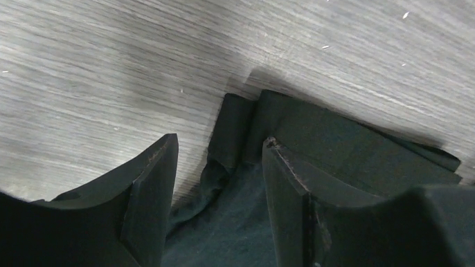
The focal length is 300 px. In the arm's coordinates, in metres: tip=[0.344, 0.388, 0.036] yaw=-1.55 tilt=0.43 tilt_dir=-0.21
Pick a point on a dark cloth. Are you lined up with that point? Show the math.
Dark cloth: pixel (220, 235)
Where the gripper would land: (215, 123)
Gap right in the picture ≈ 0.003 m
Gap up in the picture ≈ -0.090 m
Picture right, in the arm's axes = (cos(yaw), sin(yaw)) = (cos(-1.55), sin(-1.55)) = (0.021, -1.000)
Picture up, in the arm's axes = (-sin(yaw), cos(yaw)) = (1.000, 0.021)
Move = gap right × picture right + gap up × picture up = 0.003 × (0.021, -1.000) + (-0.090) × (1.000, 0.021) = (-0.090, -0.005) m
Target = tip + move = (0.344, 0.388) + (-0.090, -0.005) = (0.254, 0.383) m
Length of the move = √((-0.090)² + (-0.005)²) = 0.090 m
Lined up (within 0.02 m)? 0.090 ≥ 0.02, so no
